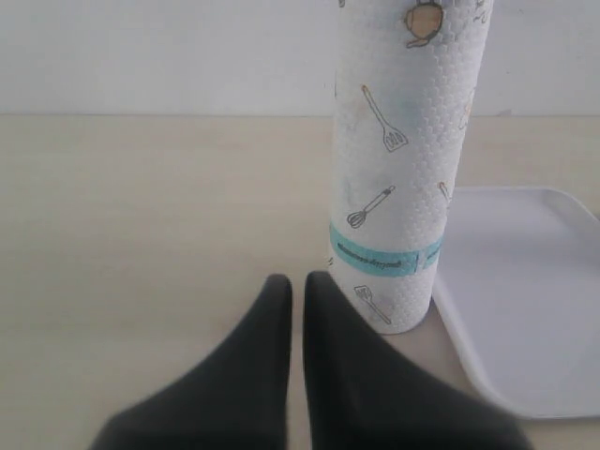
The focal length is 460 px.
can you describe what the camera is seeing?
a white paper towel roll printed with little kitchen utensils stands upright on a light wooden-looking surface. a pale flat tray or board lies to its right, with a plain light wall behind. two dark gripper fingers poke in from the bottom of the view.

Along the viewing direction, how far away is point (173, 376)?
Point (173, 376) sits 0.308 metres from the camera.

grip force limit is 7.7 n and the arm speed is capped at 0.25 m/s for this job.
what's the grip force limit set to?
7.7 n

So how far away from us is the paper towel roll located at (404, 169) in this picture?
The paper towel roll located at (404, 169) is at a depth of 0.262 metres.

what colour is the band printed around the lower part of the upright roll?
teal

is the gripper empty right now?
yes, there's nothing held between the dark fingers.

